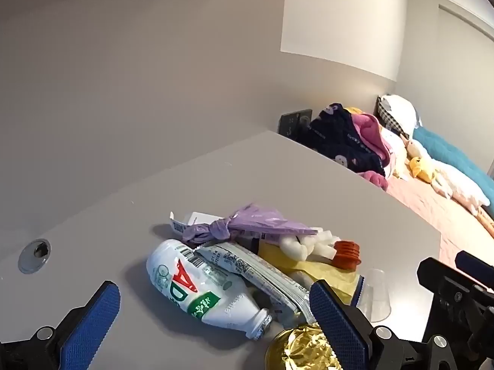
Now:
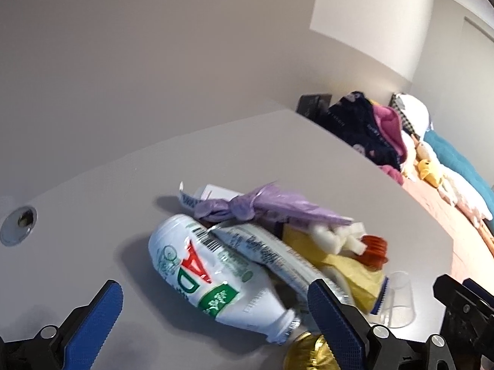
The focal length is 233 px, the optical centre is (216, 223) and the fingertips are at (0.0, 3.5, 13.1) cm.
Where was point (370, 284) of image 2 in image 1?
[344, 284]
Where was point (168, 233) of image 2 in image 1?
[161, 255]
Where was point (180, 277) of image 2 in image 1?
[172, 289]
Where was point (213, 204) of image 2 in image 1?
[196, 228]
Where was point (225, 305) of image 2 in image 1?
[209, 309]
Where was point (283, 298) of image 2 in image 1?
[259, 301]
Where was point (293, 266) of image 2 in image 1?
[262, 273]
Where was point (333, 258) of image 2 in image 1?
[304, 264]
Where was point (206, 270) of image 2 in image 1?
[192, 282]
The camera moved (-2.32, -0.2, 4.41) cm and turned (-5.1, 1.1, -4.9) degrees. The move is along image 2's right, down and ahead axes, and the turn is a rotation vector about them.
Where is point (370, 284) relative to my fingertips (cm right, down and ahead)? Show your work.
Same point in image 1: (344, 284)
Lens distortion: too large to triangulate
Estimated depth ≈ 19.7 cm
Right of the camera ≈ 16.0 cm
Down from the camera ≈ 6.4 cm
From the fingertips = (right, down, depth) − fingertips = (16.0, 6.4, 19.7) − (0.0, 3.5, 13.1) = (16.0, 2.9, 6.6) cm
Is that point where the fingertips would close? no
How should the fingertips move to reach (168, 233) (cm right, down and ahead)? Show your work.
Same point in image 1: (161, 255)
Lens distortion: too large to triangulate
Estimated depth ≈ 19.1 cm
Right of the camera = (x − centre x) × depth / focal length = (168 − 216) × 19.1 / 233 = -3.9 cm
Down from the camera = (y − centre y) × depth / focal length = (233 − 223) × 19.1 / 233 = 0.8 cm
From the fingertips = (right, down, depth) − fingertips = (-3.9, 0.8, 19.1) − (0.0, 3.5, 13.1) = (-3.9, -2.7, 6.0) cm
Is that point where the fingertips would close? no
